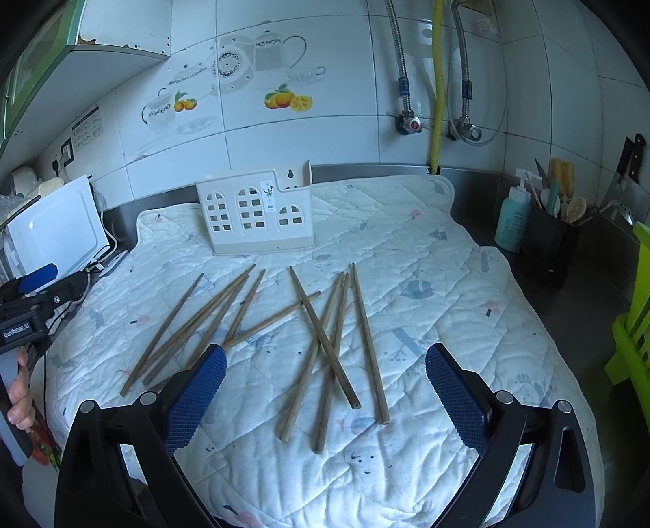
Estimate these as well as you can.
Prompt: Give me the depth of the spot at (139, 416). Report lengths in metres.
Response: 0.052 metres

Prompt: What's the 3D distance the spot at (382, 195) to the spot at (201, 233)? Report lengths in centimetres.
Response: 41.3 centimetres

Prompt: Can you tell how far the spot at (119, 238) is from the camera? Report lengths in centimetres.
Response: 58.4 centimetres

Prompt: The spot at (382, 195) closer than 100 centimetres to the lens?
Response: yes

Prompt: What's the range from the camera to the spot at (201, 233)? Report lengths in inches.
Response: 20.6 inches

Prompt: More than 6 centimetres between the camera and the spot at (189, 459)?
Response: yes

